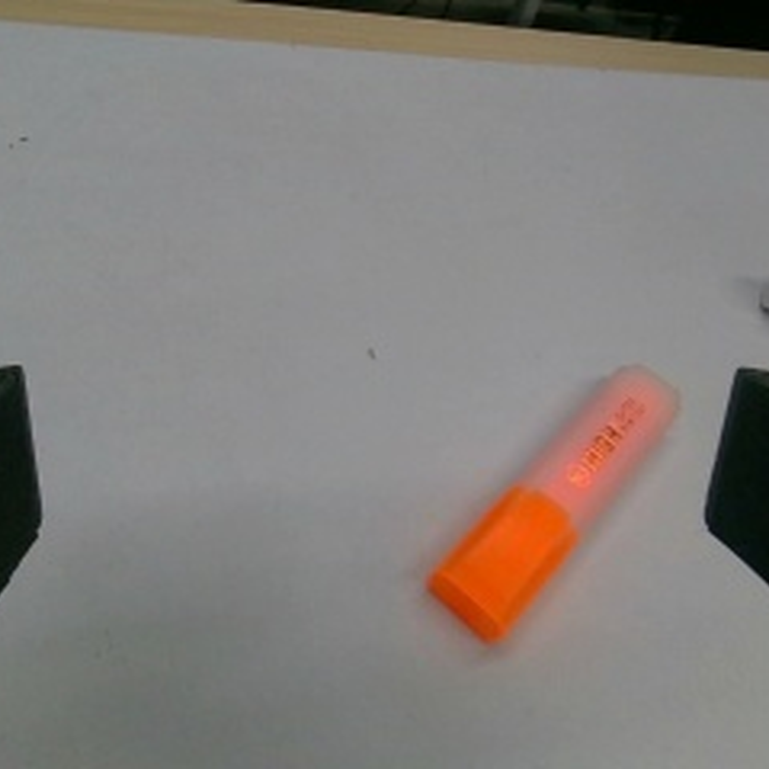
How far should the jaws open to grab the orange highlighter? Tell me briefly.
Maybe 2.3 cm.
